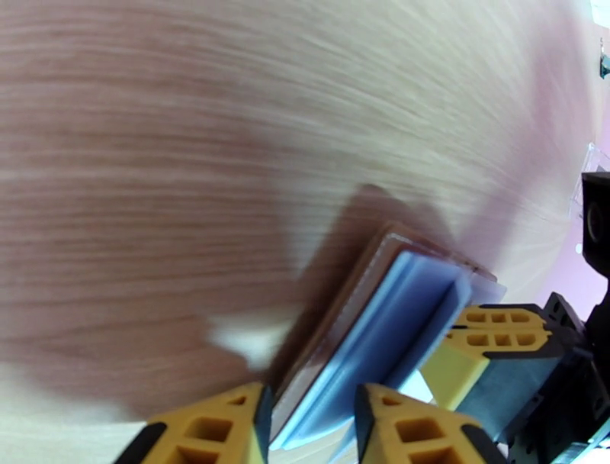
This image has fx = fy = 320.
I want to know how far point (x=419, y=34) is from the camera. About 6.5 centimetres
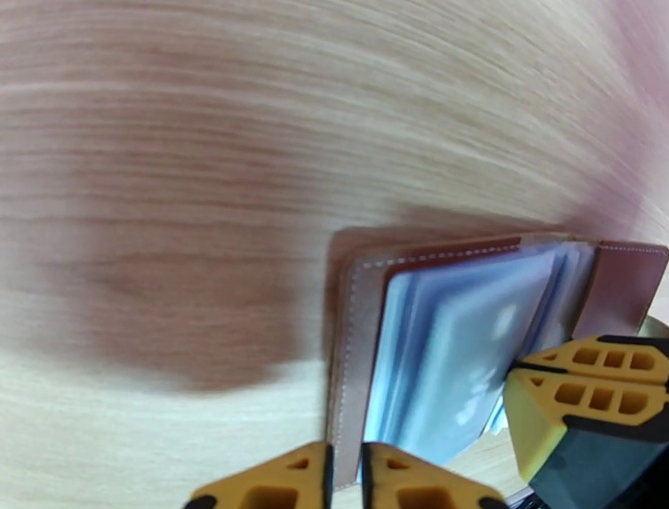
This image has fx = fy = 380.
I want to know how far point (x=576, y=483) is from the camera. About 8.6 centimetres
